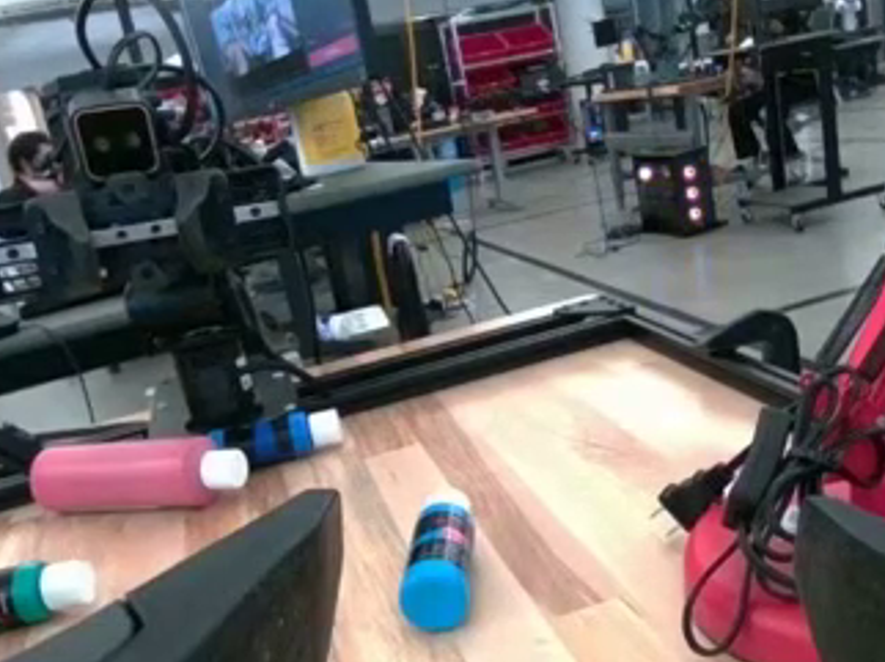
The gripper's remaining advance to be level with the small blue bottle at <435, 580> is 10.7 in.
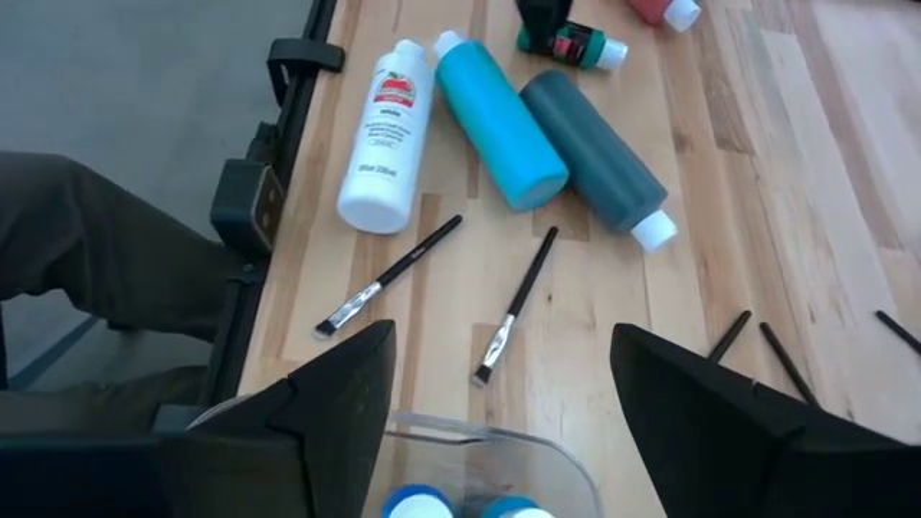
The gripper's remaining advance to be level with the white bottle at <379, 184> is 8.0 in.
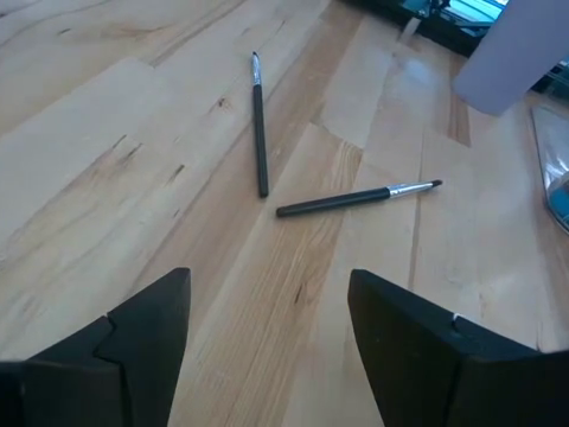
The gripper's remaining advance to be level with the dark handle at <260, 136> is 5.9 in.
